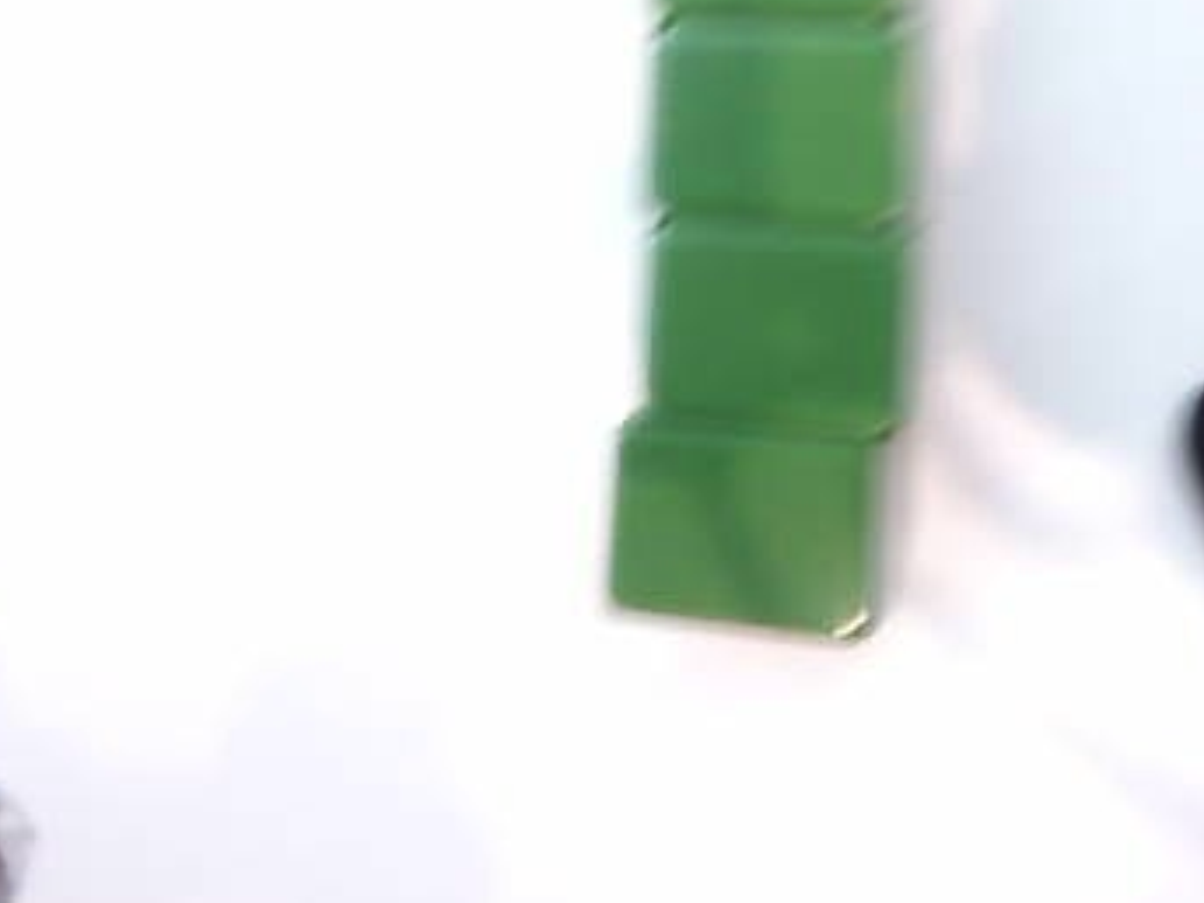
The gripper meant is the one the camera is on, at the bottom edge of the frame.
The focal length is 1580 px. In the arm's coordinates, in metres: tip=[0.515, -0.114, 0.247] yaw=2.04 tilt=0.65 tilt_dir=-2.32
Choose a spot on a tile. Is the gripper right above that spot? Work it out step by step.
Tile: at (740, 523)
Spot straight below the gripper: (986, 548)
Error right in the picture ≈ -0.034 m
Error up in the picture ≈ 0.007 m
Picture right, in the arm's axes = (cos(yaw), sin(yaw)) = (cos(2.04), sin(2.04)) = (-0.452, 0.892)
Picture up, in the arm's axes = (-sin(yaw), cos(yaw)) = (-0.892, -0.452)
Move = error right × picture right + error up × picture up = -0.034 × (-0.452, 0.892) + 0.007 × (-0.892, -0.452) = (0.009, -0.033) m
New position = tip + move = (0.515, -0.114) + (0.009, -0.033) = (0.524, -0.147) m
Distance to move = √(0.009² + (-0.033)²) = 0.034 m
Lined up (within 0.02 m)? 0.034 ≥ 0.02, so no
